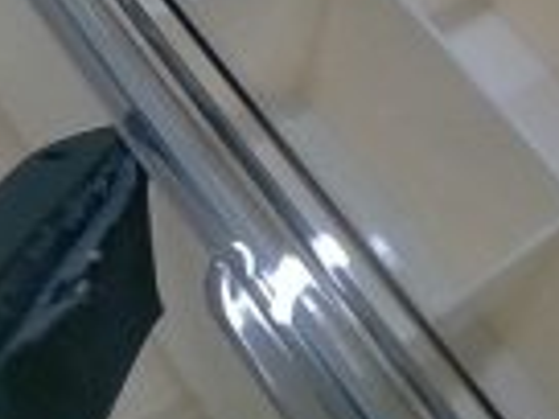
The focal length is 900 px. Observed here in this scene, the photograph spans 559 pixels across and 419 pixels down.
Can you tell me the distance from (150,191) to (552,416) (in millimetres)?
105

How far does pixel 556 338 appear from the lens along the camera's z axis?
0.157 meters

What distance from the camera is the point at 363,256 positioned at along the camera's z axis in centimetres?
8.0

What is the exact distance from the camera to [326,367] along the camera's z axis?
0.243 ft

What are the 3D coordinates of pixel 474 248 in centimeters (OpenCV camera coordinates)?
(3.7, 0.7, 16.6)

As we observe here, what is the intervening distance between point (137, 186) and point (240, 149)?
0.014m

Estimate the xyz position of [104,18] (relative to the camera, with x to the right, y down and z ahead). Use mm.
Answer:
(-17, -19, 88)

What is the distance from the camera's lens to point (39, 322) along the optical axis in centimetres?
7.4

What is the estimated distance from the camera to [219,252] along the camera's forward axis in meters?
0.081

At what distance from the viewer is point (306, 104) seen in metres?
0.188

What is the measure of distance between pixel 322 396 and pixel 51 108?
82 mm

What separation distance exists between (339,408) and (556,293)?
0.087 meters

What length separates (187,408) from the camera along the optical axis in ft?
0.537

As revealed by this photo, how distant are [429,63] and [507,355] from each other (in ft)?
0.193

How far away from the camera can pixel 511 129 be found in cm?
14.1

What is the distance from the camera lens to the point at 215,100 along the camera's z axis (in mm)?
86

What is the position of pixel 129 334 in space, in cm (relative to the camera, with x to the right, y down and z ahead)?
(-1.4, 1.2, 9.2)

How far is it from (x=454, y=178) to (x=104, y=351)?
0.298 ft
